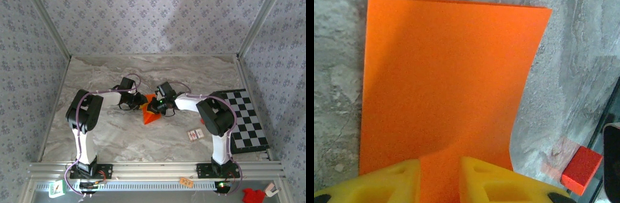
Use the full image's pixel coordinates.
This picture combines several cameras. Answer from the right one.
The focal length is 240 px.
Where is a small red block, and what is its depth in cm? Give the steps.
Location: (581, 170)
Edge pixels: (568, 189), (592, 150)
Span in the image = √((592 − 568)² + (189 − 150)²) = 46 px
Actual span ≈ 6.7 cm
Depth = focal length × actual span / span in the image = 240 × 6.7 / 46 = 35.0 cm
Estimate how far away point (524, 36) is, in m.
0.107
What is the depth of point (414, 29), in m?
0.066
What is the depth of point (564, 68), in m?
0.171
